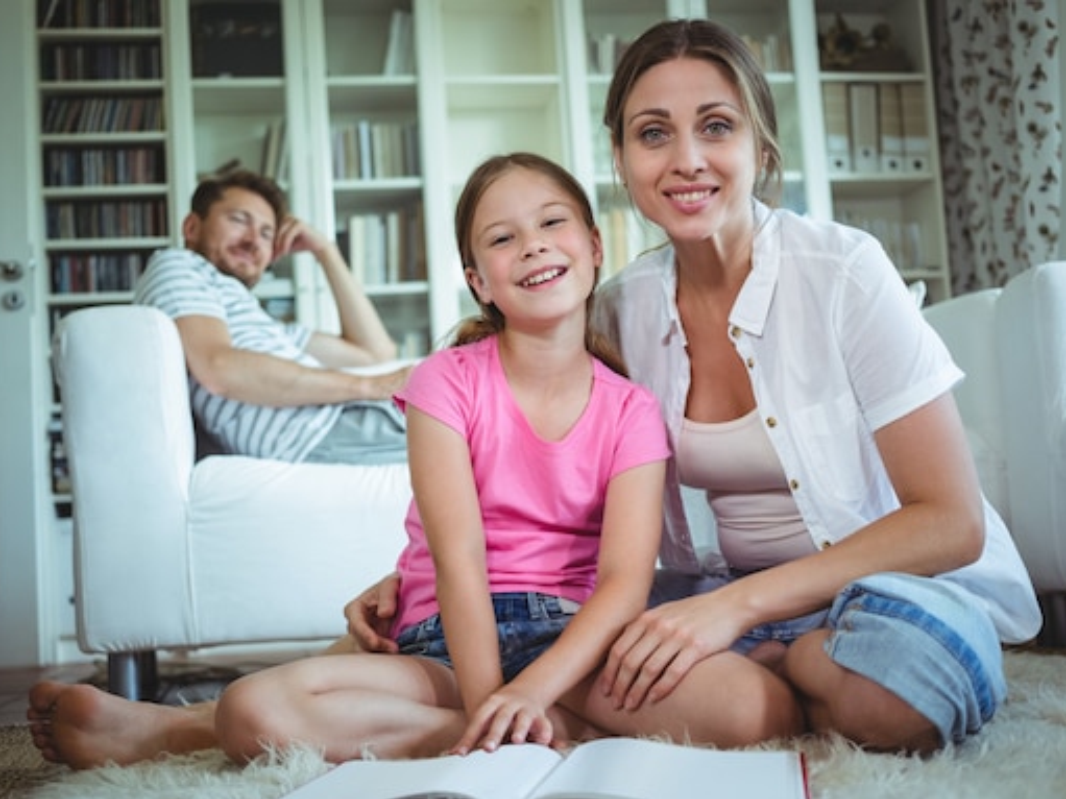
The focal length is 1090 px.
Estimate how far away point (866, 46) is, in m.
3.609
